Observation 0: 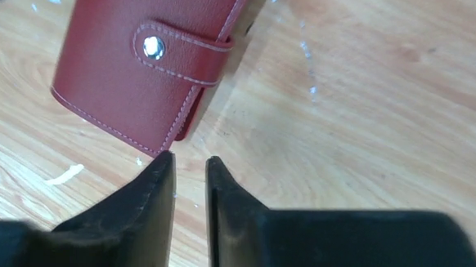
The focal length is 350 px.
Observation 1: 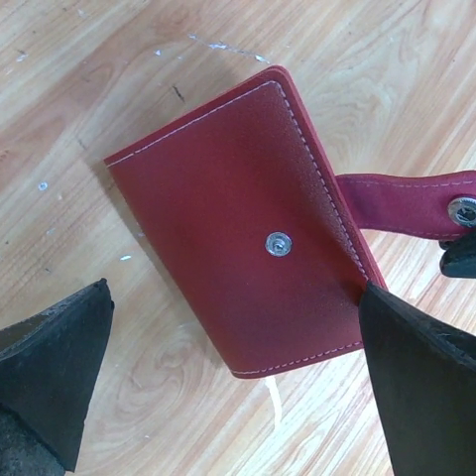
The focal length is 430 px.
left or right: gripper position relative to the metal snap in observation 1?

Left.

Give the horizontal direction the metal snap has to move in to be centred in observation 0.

Right.

